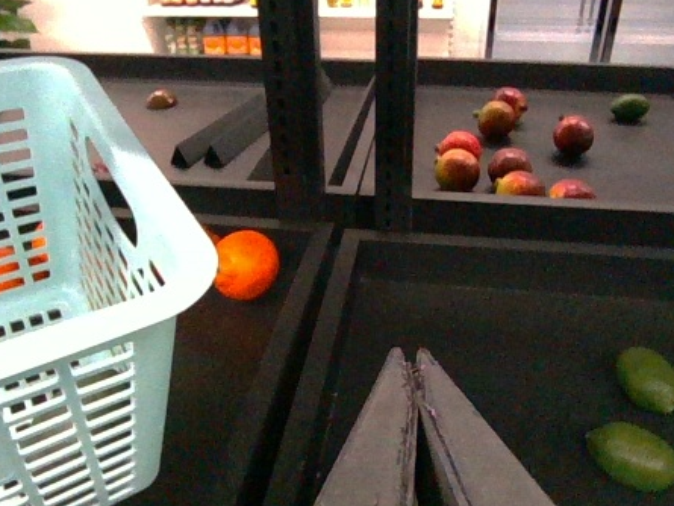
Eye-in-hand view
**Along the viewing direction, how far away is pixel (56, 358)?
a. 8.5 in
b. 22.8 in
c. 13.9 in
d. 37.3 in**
a. 8.5 in

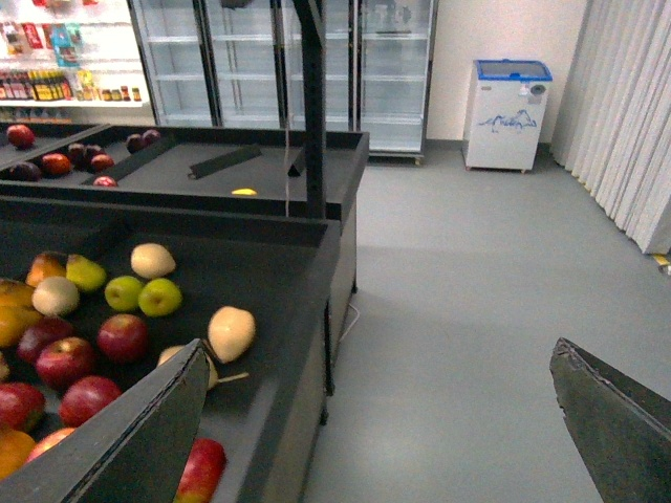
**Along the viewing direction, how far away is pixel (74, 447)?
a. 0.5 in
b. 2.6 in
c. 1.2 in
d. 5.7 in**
b. 2.6 in

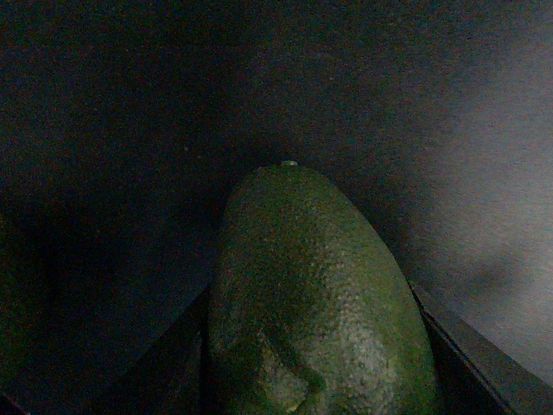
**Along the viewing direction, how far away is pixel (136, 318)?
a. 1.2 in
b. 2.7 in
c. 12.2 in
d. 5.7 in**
d. 5.7 in

